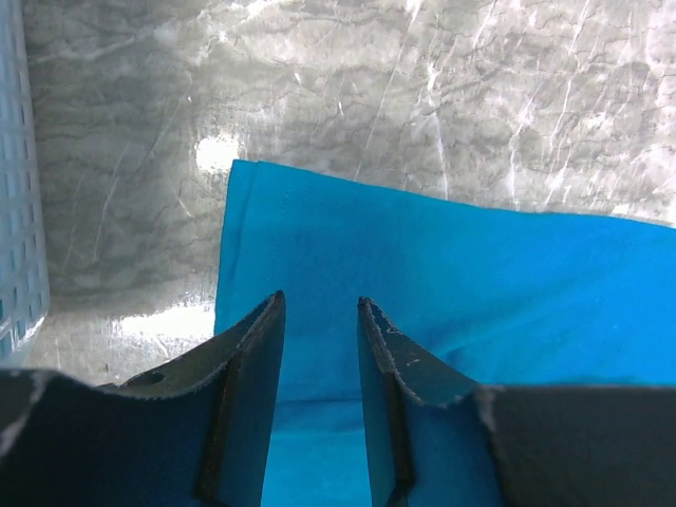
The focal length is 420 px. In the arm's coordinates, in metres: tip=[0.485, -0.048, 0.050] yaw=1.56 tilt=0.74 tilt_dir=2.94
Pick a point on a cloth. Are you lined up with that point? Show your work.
Cloth: at (522, 298)
Going straight down, the gripper lands at: (310, 284)
Gap right in the image ≈ 0.101 m
Gap up in the image ≈ -0.010 m
Image right, in the arm's axes = (cos(yaw), sin(yaw)) = (cos(1.56), sin(1.56)) = (0.011, 1.000)
Image up, in the arm's axes = (-sin(yaw), cos(yaw)) = (-1.000, 0.011)
Move = gap right × image right + gap up × image up = 0.101 × (0.011, 1.000) + (-0.010) × (-1.000, 0.011) = (0.011, 0.101) m
Target = tip + move = (0.485, -0.048) + (0.011, 0.101) = (0.496, 0.053) m
Length of the move = √(0.011² + 0.101²) = 0.102 m
Lined up (within 0.02 m)? 0.102 ≥ 0.02, so no
